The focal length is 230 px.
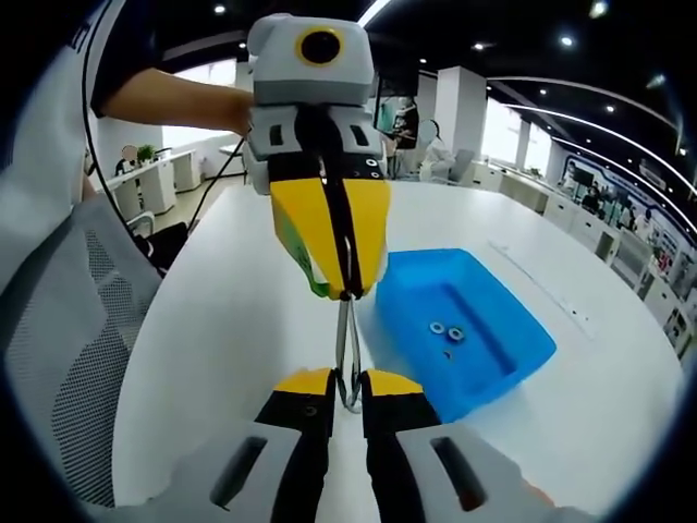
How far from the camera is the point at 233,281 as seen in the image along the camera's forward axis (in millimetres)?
255

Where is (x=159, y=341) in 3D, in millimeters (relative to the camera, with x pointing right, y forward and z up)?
(-193, 164, -76)

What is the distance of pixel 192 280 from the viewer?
0.813ft

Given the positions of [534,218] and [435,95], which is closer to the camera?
[534,218]

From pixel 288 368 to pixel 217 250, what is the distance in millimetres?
237

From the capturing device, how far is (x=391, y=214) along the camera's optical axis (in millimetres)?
474

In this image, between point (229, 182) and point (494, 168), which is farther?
point (229, 182)

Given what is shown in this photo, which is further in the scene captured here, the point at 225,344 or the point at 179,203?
the point at 179,203

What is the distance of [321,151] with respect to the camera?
11.1 cm

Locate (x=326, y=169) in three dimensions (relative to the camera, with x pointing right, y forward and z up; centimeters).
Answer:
(-1.2, 10.4, 4.7)

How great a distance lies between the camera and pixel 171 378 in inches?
5.38

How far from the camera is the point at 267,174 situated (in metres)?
0.097

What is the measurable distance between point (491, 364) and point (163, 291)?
15.07 inches

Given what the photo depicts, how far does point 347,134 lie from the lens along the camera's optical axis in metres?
0.113

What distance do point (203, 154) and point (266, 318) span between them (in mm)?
4605

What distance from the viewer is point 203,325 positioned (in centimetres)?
19.4

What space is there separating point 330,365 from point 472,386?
124mm
